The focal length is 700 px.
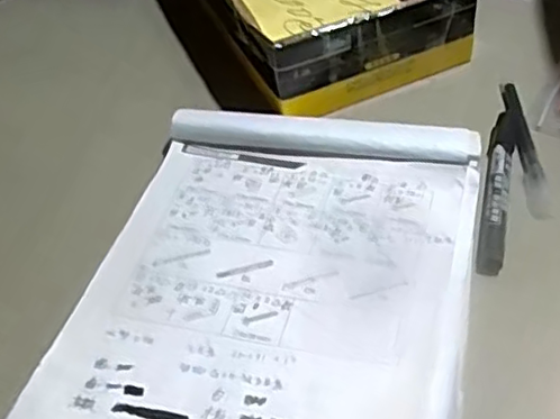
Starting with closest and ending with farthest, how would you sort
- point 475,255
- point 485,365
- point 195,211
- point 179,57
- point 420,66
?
point 485,365 → point 475,255 → point 195,211 → point 420,66 → point 179,57

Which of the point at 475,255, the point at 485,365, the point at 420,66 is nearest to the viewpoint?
the point at 485,365

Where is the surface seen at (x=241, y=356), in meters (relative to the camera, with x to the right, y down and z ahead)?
(-0.021, 0.081, 0.400)

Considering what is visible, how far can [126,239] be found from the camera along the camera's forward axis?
1.527 ft

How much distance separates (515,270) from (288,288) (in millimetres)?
139

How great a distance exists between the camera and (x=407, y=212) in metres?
0.451

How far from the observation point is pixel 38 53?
63.2 centimetres

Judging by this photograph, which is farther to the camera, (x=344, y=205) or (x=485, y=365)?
(x=344, y=205)

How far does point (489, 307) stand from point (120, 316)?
21.5 centimetres

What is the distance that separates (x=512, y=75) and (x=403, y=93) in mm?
88

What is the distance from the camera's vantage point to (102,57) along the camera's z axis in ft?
2.016

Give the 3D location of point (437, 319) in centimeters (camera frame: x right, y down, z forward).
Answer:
(9.0, 6.3, 40.1)

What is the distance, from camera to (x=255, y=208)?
468mm

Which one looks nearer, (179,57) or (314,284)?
(314,284)

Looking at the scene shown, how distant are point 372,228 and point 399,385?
0.352 feet

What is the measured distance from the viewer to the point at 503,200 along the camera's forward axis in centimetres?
44.6

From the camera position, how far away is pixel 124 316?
16.84 inches

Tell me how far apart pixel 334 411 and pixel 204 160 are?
209 millimetres

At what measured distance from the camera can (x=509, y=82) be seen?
0.531 metres

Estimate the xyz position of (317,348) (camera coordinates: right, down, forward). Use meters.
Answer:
(0.021, 0.077, 0.396)

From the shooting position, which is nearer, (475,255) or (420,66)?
(475,255)

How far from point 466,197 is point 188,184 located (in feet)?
0.613

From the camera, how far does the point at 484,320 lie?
400 millimetres
